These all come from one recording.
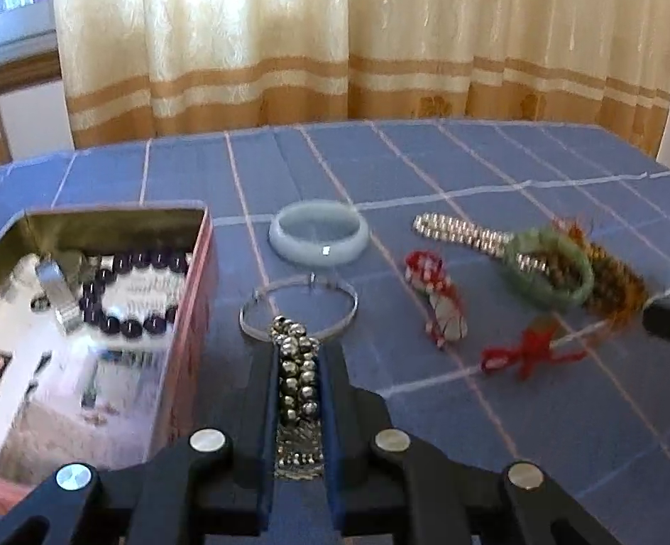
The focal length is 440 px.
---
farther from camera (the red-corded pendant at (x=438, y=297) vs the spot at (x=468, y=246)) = The spot at (x=468, y=246)
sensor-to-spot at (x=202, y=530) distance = 7 cm
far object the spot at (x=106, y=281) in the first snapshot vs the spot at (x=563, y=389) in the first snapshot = The spot at (x=106, y=281) in the first snapshot
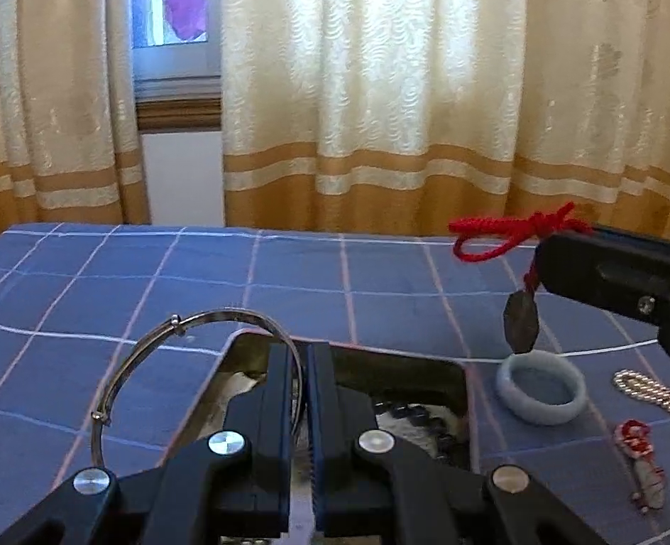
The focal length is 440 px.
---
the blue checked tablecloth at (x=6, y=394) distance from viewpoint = 24 cm
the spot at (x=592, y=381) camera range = 30 cm
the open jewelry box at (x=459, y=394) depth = 25 cm
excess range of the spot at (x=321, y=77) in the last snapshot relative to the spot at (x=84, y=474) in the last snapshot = 60 cm
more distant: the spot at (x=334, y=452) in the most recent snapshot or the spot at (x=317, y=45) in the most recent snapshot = The spot at (x=317, y=45) in the most recent snapshot
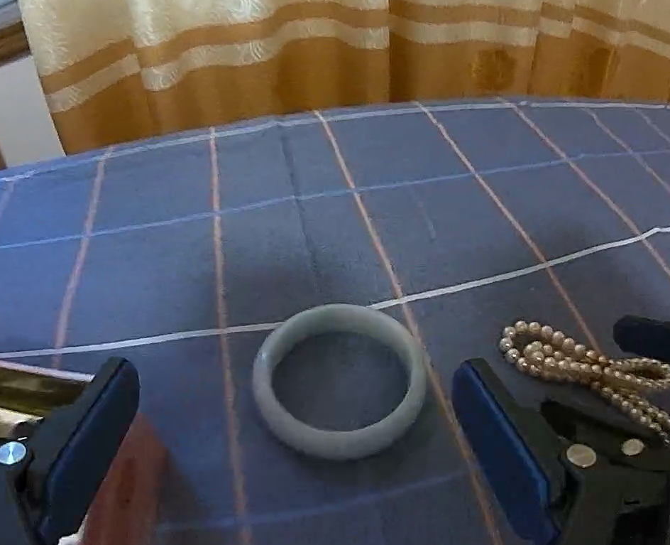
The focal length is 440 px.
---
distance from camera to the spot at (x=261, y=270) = 23 cm
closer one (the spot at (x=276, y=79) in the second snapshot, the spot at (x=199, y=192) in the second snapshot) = The spot at (x=276, y=79) in the second snapshot
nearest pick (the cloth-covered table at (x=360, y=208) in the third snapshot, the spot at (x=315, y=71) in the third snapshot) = The cloth-covered table at (x=360, y=208) in the third snapshot
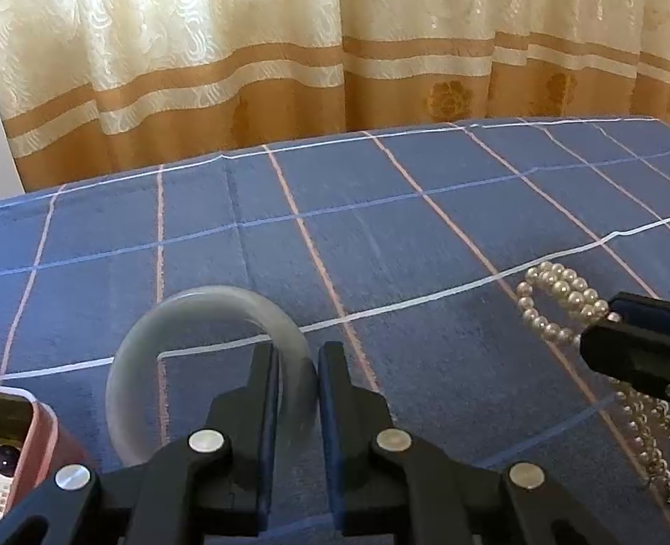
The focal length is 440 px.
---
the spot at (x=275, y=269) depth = 24 cm
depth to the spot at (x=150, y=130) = 58 cm
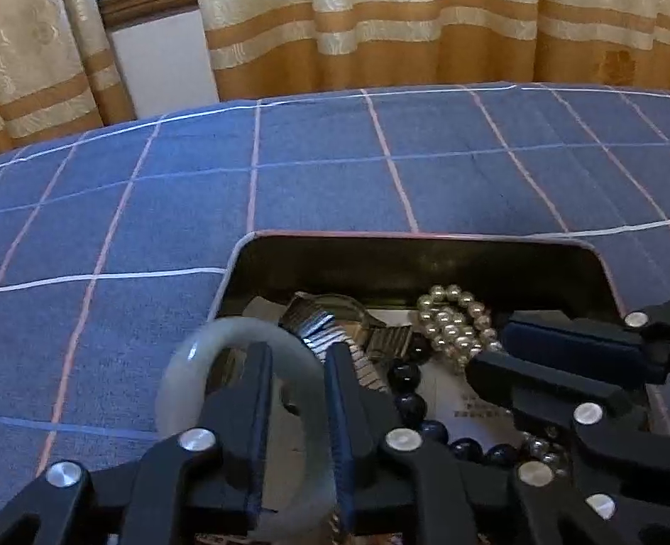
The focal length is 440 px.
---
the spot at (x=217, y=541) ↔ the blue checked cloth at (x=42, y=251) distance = 22 cm
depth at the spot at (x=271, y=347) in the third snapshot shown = 18 cm
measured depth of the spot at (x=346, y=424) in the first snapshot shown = 9 cm
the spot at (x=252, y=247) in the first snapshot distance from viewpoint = 31 cm
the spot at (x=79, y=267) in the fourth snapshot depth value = 24 cm
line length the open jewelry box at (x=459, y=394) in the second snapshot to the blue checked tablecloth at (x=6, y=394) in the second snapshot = 31 cm
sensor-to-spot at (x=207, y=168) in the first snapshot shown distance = 41 cm
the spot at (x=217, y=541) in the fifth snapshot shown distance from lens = 13 cm
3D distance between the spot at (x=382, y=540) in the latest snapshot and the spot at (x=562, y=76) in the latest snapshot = 82 cm
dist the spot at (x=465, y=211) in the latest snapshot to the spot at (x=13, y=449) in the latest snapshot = 27 cm
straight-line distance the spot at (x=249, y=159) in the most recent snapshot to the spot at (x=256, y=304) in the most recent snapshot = 14 cm
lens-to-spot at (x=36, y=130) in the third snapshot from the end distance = 63 cm
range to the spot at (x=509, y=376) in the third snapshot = 19 cm
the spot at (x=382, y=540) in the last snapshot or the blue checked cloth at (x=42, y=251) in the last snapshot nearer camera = The spot at (x=382, y=540) in the last snapshot
